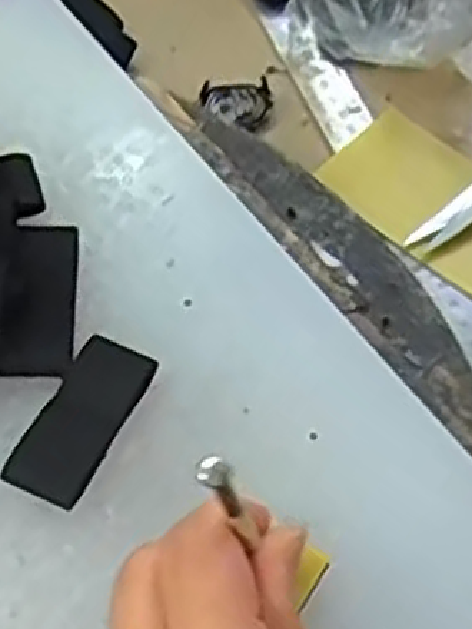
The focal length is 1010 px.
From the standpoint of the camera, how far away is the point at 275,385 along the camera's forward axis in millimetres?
347

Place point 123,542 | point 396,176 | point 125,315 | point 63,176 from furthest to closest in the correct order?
point 396,176, point 63,176, point 125,315, point 123,542

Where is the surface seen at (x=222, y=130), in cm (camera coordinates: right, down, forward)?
(-0.6, -7.8, 44.4)

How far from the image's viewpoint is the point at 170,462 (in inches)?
13.01

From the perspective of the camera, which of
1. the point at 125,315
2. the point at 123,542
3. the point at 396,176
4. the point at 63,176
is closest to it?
the point at 123,542

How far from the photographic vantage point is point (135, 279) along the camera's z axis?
372 mm

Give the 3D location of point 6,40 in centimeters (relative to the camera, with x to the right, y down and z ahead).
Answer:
(-9.7, -11.4, 44.1)

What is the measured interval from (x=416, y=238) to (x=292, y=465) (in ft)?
0.482

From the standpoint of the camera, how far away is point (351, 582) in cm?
30.8

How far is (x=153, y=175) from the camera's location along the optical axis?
1.313 ft

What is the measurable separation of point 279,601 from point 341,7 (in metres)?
0.298

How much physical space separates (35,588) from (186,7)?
0.316m

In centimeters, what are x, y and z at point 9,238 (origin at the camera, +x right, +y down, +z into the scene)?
(-8.0, -2.6, 36.0)

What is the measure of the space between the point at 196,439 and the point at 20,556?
69 mm

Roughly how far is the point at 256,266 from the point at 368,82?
0.500 ft

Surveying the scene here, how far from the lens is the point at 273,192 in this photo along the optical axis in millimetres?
429

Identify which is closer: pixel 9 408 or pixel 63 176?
pixel 9 408

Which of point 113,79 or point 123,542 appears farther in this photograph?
point 113,79

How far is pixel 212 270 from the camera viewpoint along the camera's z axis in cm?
37.3

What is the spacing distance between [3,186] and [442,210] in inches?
7.39

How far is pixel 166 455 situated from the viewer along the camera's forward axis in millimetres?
332

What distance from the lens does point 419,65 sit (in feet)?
1.576

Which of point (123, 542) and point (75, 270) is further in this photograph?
point (75, 270)
